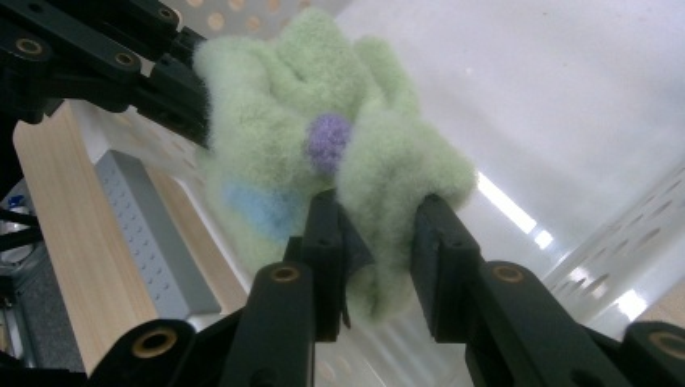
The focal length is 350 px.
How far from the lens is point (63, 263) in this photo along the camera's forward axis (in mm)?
248

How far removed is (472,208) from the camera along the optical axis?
0.163 metres

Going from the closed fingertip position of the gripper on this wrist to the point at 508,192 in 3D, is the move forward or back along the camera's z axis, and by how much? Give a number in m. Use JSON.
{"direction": "forward", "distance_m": 0.047}

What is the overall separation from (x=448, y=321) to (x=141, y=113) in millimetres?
100

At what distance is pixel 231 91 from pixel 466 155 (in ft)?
0.390

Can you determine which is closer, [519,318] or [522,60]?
[519,318]

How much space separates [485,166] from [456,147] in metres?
0.017

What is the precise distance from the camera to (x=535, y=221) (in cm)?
15.1

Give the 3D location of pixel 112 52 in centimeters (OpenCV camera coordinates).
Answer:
(-7.3, -4.5, 11.1)

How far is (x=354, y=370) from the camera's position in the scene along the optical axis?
6.22 inches

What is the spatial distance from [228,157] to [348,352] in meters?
0.110

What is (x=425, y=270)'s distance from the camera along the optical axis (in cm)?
7.9

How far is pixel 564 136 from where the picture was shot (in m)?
0.157

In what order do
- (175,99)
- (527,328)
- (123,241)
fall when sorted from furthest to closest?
1. (123,241)
2. (175,99)
3. (527,328)

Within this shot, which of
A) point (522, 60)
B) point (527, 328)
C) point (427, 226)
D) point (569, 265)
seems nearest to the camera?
point (527, 328)

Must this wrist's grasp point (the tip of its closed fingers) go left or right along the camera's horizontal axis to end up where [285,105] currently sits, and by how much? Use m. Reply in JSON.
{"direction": "left", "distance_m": 0.026}

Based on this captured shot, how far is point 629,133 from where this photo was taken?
14.8 centimetres

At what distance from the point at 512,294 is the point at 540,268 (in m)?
0.098

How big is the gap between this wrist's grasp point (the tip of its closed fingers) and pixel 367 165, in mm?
27

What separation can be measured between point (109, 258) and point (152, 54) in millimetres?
171

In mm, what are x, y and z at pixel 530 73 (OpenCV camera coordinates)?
(93, -59, 171)

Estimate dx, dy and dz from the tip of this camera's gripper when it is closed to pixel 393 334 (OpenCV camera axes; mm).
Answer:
(14, 57, 45)

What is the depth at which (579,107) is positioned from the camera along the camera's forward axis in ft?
0.521

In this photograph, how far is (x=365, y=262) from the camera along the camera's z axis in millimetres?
89

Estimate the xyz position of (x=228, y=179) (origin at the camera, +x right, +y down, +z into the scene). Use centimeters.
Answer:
(-3.3, -0.4, 10.2)

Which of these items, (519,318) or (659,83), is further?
(659,83)

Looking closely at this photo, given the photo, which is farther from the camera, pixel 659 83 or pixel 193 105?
pixel 659 83
